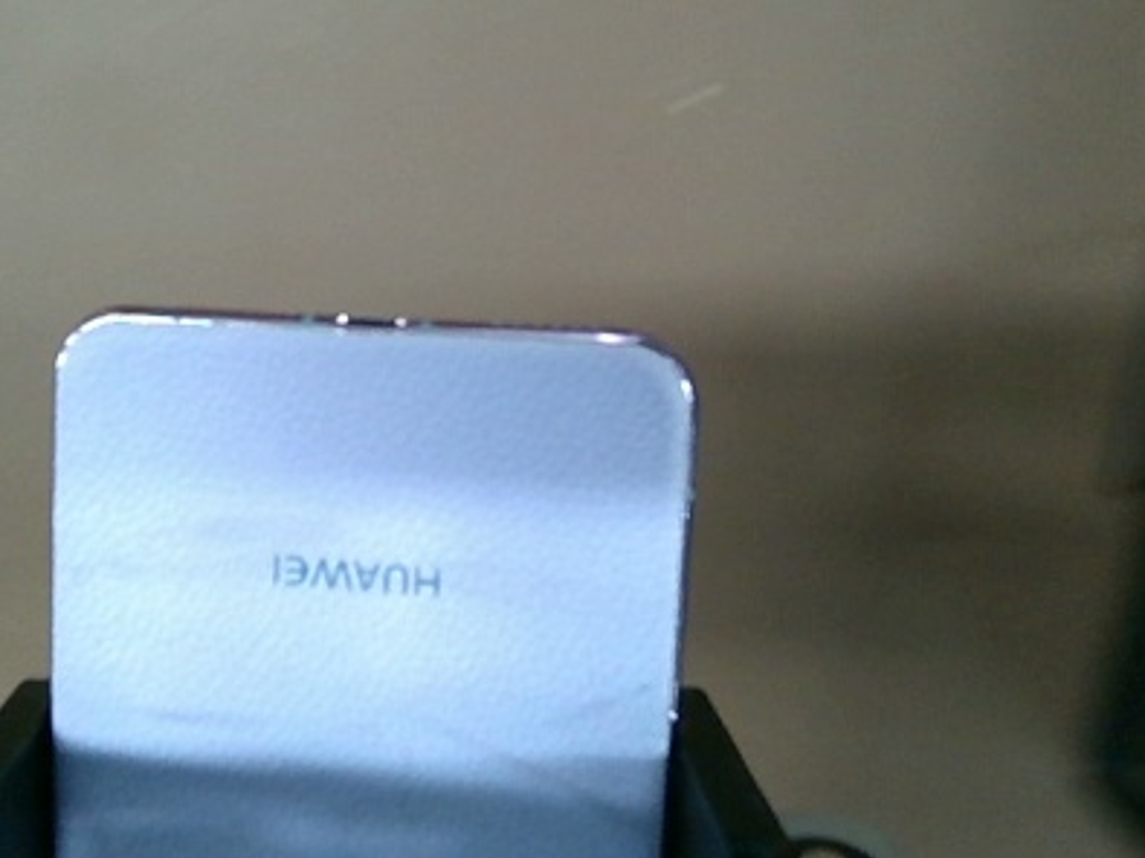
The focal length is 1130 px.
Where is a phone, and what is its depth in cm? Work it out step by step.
Pixel: (372, 557)
Edges: (53, 655), (676, 669)
Size in the image = √((676 − 53)² + (669 − 655)²) = 623 px
True size ≈ 7.5 cm
Distance from the camera = focal length × true size ÷ size in the image = 1130 × 7.5 ÷ 623 = 13.6 cm
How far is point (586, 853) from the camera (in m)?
0.13
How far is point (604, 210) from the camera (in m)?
0.35
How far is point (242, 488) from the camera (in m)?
0.13
